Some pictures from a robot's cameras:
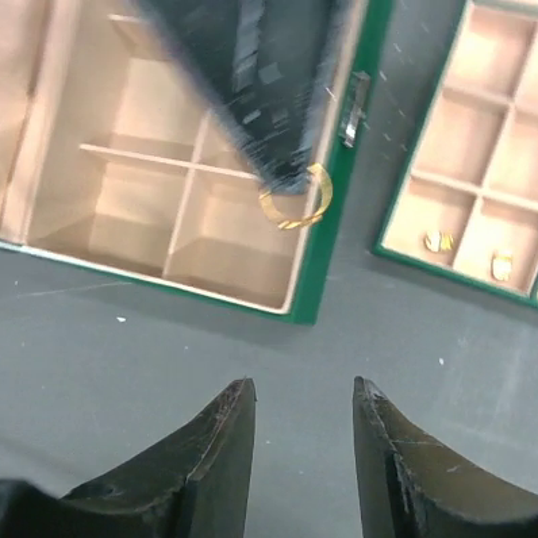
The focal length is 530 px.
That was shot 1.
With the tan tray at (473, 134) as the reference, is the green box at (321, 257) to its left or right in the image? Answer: Left
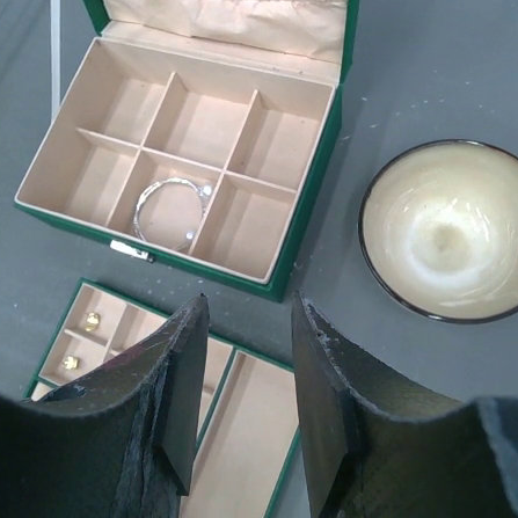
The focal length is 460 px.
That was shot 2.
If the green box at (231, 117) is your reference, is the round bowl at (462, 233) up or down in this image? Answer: Down
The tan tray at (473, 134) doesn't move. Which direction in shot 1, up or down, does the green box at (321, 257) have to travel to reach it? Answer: Up
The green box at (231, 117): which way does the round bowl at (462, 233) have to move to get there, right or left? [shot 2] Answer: Left
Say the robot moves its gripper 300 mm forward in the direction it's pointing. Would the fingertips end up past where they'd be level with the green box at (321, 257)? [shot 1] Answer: Yep
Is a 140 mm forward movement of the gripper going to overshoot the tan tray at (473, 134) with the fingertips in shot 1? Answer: Nope
